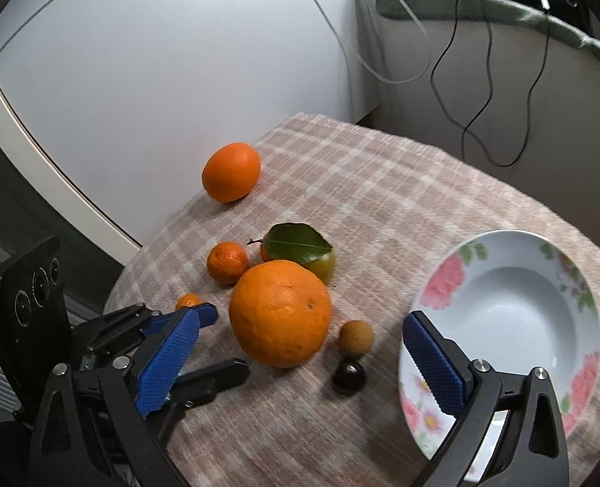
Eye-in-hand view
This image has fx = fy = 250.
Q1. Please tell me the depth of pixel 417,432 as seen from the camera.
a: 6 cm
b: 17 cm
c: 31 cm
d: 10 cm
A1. d

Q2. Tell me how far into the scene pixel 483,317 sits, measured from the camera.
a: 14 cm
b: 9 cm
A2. a

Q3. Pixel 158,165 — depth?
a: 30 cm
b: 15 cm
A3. a

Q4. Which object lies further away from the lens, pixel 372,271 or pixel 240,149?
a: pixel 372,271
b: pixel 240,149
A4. b

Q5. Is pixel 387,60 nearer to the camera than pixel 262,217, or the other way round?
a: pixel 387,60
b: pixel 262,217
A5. b

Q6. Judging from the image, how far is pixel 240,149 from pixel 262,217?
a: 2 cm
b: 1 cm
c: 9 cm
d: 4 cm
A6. c

